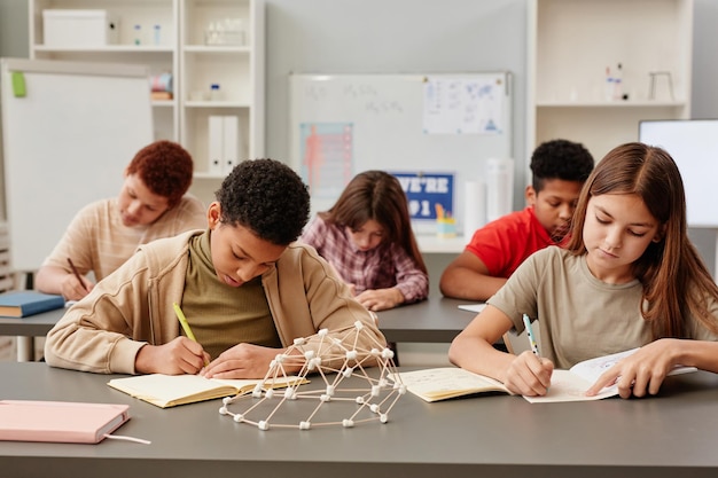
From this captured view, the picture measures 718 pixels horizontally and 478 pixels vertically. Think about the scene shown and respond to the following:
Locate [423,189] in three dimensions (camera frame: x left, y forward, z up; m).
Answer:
(-0.35, 4.45, 0.27)

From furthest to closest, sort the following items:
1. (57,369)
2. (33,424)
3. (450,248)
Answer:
(450,248), (57,369), (33,424)

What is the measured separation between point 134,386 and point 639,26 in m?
3.67

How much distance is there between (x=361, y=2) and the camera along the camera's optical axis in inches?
176

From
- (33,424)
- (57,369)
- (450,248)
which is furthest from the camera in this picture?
(450,248)

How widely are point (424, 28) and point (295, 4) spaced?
2.36 feet

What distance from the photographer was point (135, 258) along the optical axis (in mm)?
1702

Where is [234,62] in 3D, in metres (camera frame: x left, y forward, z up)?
(0.68, 4.53, 0.97)

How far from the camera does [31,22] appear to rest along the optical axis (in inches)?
168

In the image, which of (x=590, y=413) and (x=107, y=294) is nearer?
(x=590, y=413)

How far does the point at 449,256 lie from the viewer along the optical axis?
176 inches

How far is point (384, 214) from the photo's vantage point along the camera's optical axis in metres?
2.85

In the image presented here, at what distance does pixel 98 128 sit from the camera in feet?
13.2

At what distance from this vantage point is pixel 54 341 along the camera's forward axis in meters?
1.60

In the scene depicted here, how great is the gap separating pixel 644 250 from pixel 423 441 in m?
0.76

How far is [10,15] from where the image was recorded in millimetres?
4574

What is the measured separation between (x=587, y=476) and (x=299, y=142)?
358 cm

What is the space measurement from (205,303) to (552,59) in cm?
311

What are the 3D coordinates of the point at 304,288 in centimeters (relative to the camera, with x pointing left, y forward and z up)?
(12, 176, -11)

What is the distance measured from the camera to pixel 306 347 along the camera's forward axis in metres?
1.58

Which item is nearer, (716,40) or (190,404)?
(190,404)

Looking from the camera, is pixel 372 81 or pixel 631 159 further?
pixel 372 81

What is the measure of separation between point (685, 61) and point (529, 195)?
62.1 inches
